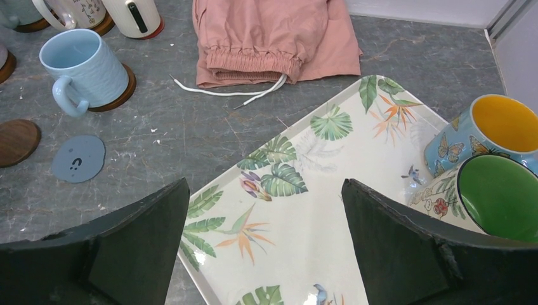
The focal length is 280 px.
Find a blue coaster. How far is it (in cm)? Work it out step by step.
Location: (79, 158)
Edges: (54, 159), (104, 159)
Size in the image = 104 - 54 = 50 px
Real size ≈ 8.1 cm
Depth = focal length * real size / size in the image = 280 * 8.1 / 50 = 45.4 cm
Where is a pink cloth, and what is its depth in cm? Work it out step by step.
Location: (266, 38)
Edges: (198, 44), (355, 36)
Size in the image = sqrt((355 - 198)^2 + (44 - 36)^2) = 157 px
Real size ≈ 28.9 cm
Depth = focal length * real size / size in the image = 280 * 28.9 / 157 = 51.5 cm
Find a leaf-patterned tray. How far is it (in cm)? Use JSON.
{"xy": [266, 253], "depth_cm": 36.5}
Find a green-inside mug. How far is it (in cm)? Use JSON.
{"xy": [481, 197], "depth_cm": 36.2}
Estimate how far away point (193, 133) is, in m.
0.457
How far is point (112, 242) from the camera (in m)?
0.077
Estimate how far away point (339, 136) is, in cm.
44.4
